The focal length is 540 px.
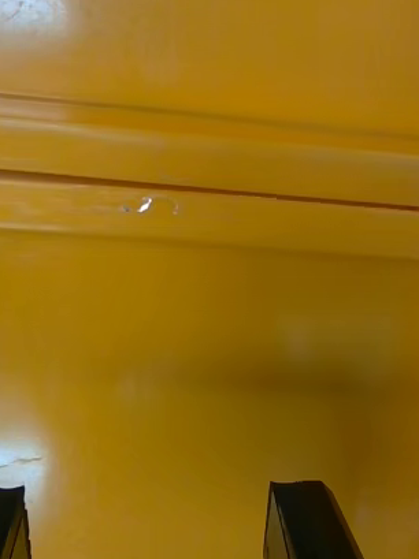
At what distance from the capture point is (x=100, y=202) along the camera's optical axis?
0.152 meters

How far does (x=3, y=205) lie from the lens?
14.8 centimetres

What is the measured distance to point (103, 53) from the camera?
19.8 cm

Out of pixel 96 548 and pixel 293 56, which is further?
pixel 96 548

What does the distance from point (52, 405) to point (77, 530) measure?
0.233 feet

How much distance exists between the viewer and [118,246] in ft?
0.731

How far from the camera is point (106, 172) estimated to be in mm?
150

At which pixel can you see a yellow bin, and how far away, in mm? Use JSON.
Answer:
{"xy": [167, 3], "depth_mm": 196}

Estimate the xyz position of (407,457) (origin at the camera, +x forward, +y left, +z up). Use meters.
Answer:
(0.276, -0.095, -0.086)

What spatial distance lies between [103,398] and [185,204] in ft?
0.406

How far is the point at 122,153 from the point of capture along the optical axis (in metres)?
0.149

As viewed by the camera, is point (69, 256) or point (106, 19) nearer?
point (106, 19)

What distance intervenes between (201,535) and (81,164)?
207mm

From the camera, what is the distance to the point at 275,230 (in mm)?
162

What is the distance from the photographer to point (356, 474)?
0.903 ft

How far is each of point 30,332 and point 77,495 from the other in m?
0.087

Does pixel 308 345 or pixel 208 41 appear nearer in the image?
pixel 208 41

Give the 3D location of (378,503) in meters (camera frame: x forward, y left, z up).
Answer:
(0.283, -0.083, -0.111)
